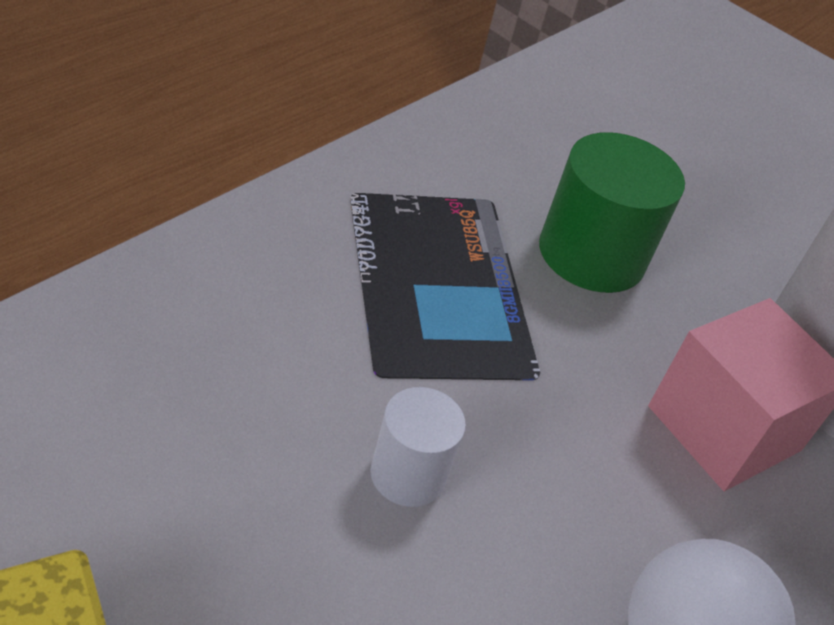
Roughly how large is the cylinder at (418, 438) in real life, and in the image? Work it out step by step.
Actual size ≈ 3.3 cm
Endpoints: (397, 503), (434, 390)
Apparent size = sqrt((434 - 397)^2 + (503 - 390)^2) = 119 px
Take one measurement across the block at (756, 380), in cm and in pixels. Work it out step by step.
Actual size ≈ 5.0 cm
Endpoints: (684, 445), (808, 335)
Apparent size = sqrt((808 - 684)^2 + (445 - 335)^2) = 166 px
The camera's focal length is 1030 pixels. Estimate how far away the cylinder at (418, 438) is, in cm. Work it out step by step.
Distance from the camera = focal length * actual size / apparent size = 1030 * 3.3 / 119 = 28.6 cm
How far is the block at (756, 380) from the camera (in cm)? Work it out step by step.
Distance from the camera = focal length * actual size / apparent size = 1030 * 5.0 / 166 = 31.0 cm
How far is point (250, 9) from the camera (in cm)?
210.2
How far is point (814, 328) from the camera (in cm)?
32.7
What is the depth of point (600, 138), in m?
0.36
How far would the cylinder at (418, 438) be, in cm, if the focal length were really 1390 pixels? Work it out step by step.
Distance from the camera = focal length * actual size / apparent size = 1390 * 3.3 / 119 = 38.5 cm
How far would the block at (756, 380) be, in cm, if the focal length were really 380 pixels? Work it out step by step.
Distance from the camera = focal length * actual size / apparent size = 380 * 5.0 / 166 = 11.4 cm
